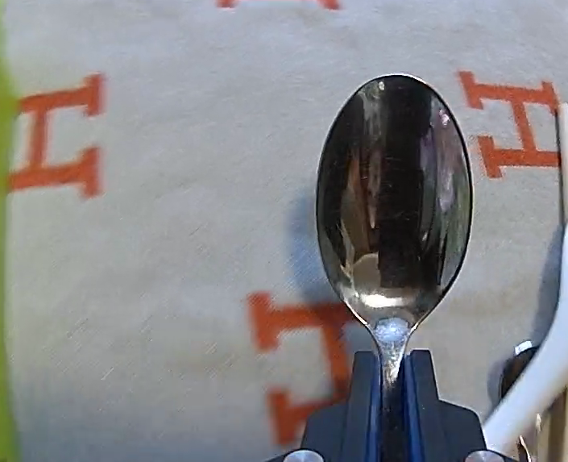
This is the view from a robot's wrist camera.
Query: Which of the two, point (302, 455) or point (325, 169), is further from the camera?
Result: point (325, 169)
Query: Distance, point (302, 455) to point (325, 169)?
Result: 7.2cm
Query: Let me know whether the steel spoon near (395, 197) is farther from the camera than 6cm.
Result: yes
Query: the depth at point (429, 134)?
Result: 12.0cm
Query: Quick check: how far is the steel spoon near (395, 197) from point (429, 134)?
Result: 1.8cm
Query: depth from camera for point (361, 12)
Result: 17.5cm
